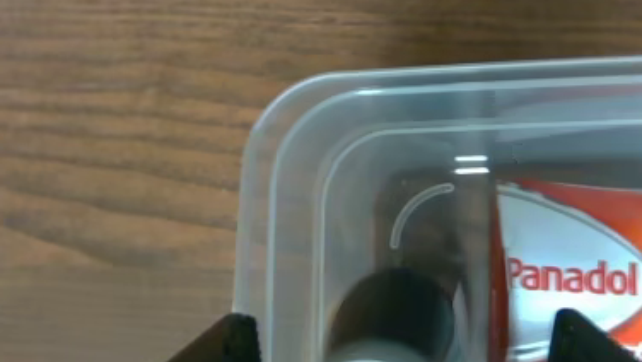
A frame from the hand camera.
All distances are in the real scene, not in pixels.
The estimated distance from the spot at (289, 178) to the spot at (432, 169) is 5 centimetres.
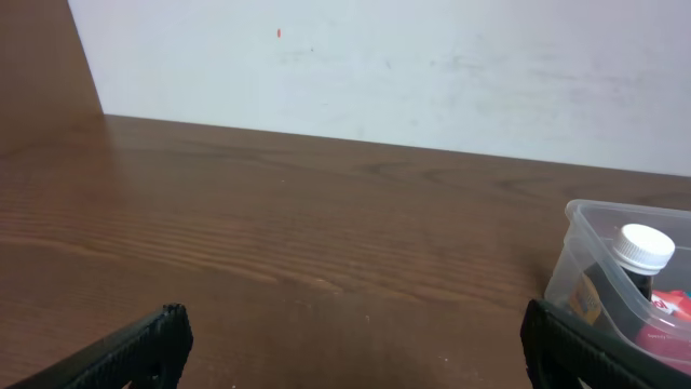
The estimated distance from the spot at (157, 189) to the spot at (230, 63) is 25 centimetres.
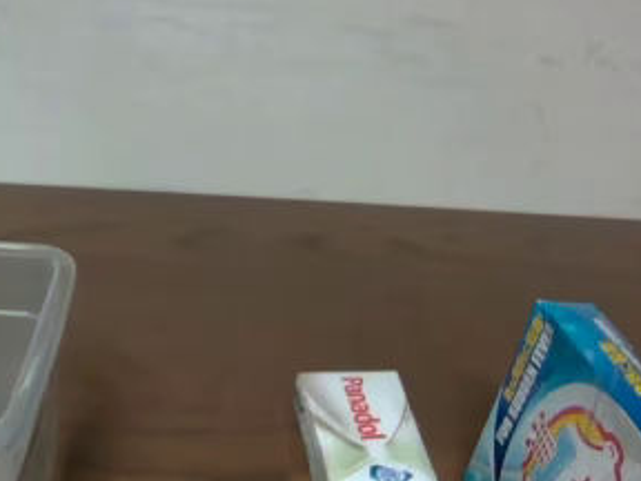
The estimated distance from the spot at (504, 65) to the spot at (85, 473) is 45 centimetres.
